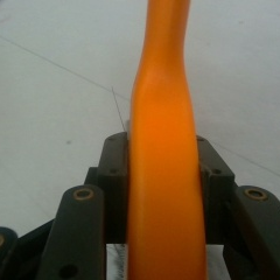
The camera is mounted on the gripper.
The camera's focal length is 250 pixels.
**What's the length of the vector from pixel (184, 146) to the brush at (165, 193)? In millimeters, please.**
The distance is about 18 millimeters.

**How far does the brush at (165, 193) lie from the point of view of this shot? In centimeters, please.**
I'd say 7.9 centimeters.

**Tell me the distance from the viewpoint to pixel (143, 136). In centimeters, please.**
Looks like 8.8 centimeters.

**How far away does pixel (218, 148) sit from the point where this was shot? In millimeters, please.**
Roughly 140 millimeters.

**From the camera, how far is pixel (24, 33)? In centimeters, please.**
Approximately 25.7 centimeters.

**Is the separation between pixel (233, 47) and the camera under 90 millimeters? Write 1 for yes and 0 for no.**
0

